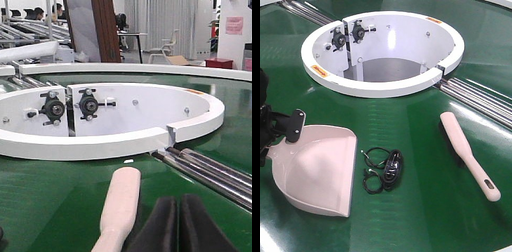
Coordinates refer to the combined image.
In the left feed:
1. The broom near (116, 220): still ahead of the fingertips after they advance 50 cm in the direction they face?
no
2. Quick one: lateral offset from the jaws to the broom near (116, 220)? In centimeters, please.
left 5.9
